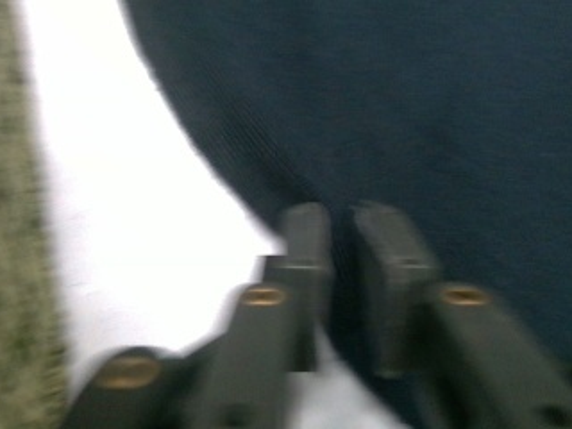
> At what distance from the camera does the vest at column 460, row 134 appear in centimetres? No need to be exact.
12 cm
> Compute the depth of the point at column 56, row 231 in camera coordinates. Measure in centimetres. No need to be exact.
11 cm
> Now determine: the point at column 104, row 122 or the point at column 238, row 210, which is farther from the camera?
the point at column 104, row 122
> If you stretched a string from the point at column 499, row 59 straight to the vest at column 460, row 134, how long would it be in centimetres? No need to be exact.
5 cm
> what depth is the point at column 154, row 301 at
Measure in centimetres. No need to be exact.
11 cm
